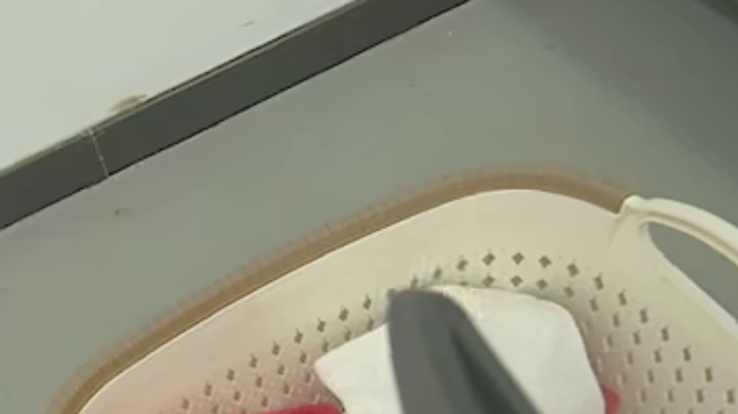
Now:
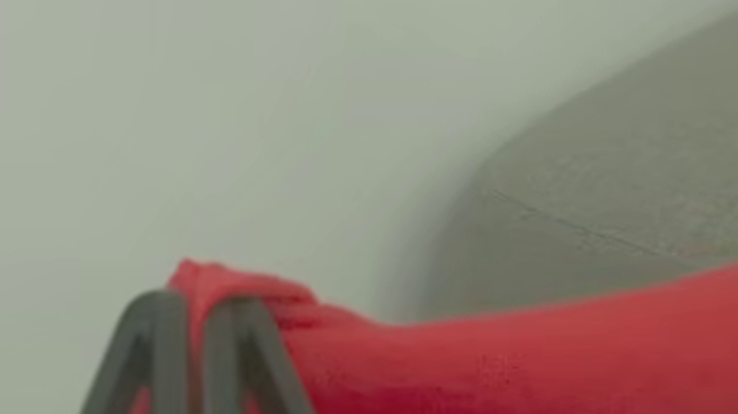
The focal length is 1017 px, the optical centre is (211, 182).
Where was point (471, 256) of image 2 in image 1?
out of view
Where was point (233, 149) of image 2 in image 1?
out of view
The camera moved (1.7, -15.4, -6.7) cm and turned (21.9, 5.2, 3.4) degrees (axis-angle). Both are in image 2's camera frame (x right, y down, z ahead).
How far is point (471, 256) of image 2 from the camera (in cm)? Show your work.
In image 1: out of view, so can't triangulate
Depth by eye ≈ 68.8 cm
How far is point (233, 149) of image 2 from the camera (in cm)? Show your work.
In image 1: out of view, so can't triangulate
Depth by eye ≈ 65.3 cm
